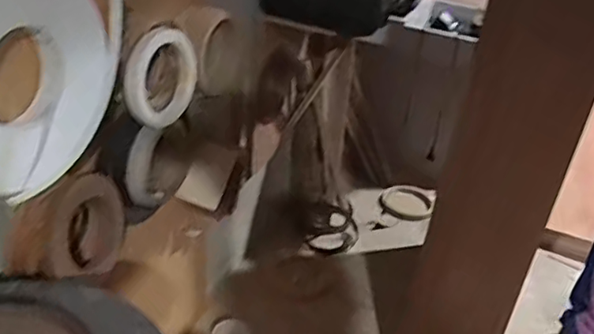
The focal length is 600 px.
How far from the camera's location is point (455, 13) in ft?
6.540

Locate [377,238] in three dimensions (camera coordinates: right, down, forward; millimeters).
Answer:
(321, 284, 2386)

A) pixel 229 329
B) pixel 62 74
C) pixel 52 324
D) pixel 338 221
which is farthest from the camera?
pixel 338 221

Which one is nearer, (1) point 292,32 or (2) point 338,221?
(1) point 292,32

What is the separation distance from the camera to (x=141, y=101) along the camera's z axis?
1.128 metres

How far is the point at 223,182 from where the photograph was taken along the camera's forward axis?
1.577 metres

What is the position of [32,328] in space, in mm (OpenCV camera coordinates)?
(-376, 230, 853)

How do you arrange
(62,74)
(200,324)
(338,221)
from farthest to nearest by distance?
(338,221) > (200,324) > (62,74)

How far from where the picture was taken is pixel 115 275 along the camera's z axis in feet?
5.162

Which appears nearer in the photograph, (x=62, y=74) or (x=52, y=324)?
(x=52, y=324)

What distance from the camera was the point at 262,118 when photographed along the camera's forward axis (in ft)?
6.376

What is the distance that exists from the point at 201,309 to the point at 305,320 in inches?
13.75

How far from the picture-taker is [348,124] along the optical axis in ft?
7.958

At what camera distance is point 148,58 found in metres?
1.119

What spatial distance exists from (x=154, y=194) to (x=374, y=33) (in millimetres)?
1015

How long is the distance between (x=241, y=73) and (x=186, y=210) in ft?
1.347

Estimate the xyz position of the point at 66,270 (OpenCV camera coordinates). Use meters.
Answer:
(-0.391, 0.176, 1.020)

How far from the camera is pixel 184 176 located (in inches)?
56.60

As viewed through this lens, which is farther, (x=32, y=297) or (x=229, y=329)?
(x=229, y=329)

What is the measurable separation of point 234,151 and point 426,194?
3.496ft

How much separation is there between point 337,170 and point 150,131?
138.1 cm

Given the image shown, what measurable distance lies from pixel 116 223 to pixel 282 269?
1038 mm

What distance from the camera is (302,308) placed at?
2.038 meters
